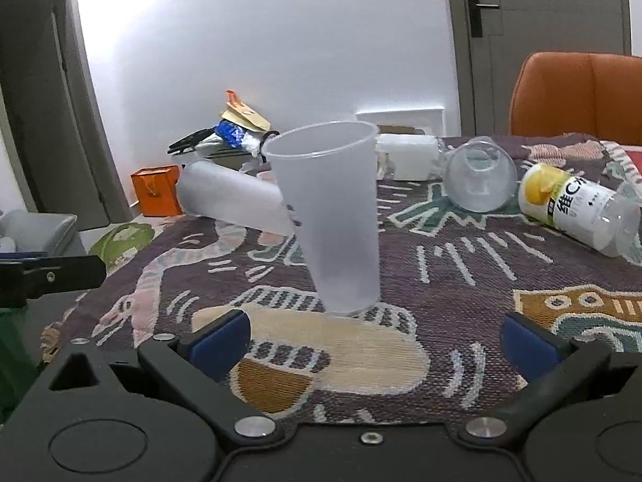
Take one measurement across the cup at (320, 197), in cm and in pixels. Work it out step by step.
Real span: about 14.7 cm
Edge pixels: (320, 123), (321, 301)
Apparent span = sqrt((321 - 320)^2 + (301 - 123)^2) = 178 px
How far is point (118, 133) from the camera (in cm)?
237.9
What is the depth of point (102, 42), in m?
2.094
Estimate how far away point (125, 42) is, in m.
2.061
